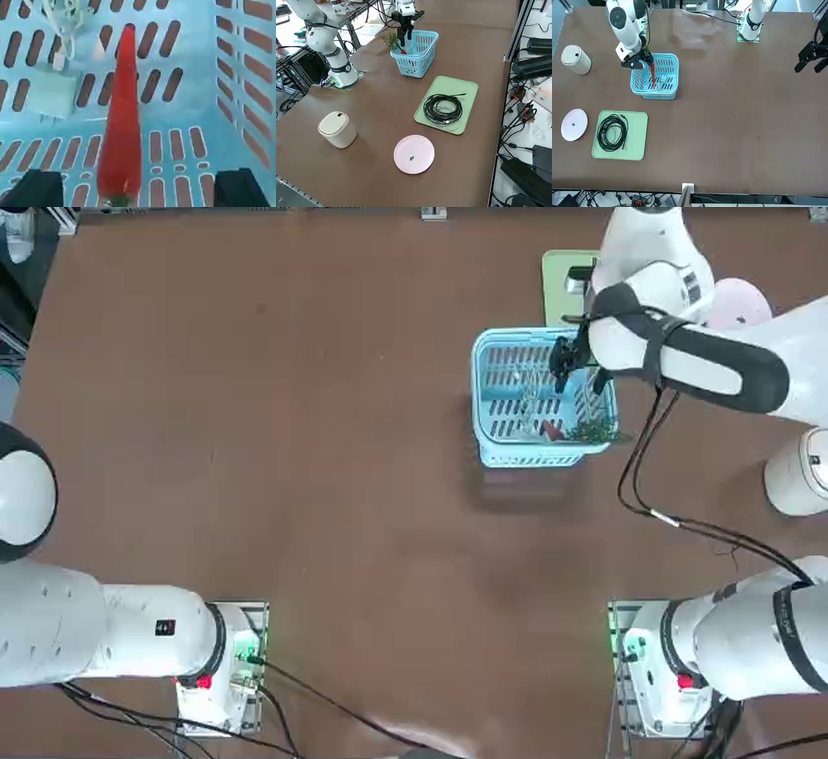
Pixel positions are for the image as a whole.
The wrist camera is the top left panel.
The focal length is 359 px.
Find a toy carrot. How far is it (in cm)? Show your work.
Location: (121, 125)
Edge pixels: (99, 156), (141, 153)
Size in pixels = sqrt((141 - 99)**2 + (156 - 153)**2) = 42 px
Actual size ~ 3.0 cm
Distance from the camera = focal length * actual size / size in pixels = 359 * 3.0 / 42 = 25.6 cm
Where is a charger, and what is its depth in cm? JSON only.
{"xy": [53, 96], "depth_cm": 33.7}
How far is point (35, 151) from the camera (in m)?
0.328
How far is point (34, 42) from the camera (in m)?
0.347
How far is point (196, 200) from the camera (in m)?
0.254
